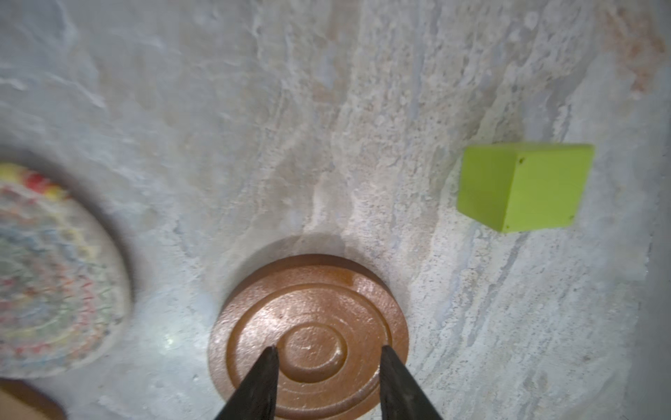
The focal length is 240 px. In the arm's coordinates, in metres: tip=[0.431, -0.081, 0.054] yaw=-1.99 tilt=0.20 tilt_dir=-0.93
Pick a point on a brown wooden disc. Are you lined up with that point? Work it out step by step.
Brown wooden disc: at (313, 305)
Where the gripper would land: (321, 312)
Gap right in the image ≈ -0.004 m
Gap up in the image ≈ 0.005 m
Image right, in the arm's axes = (cos(yaw), sin(yaw)) = (cos(-1.99), sin(-1.99)) = (-0.407, -0.913)
Image up, in the arm's axes = (-sin(yaw), cos(yaw)) = (0.913, -0.407)
Move = gap right · image right + gap up · image up = -0.004 · (-0.407, -0.913) + 0.005 · (0.913, -0.407) = (0.006, 0.002) m
Goal = tip + move = (0.431, -0.081) + (0.006, 0.002) = (0.437, -0.079) m
Length of the move = √(0.006² + 0.002²) = 0.006 m
Lined up (within 0.02 m)? 0.006 < 0.02, so yes
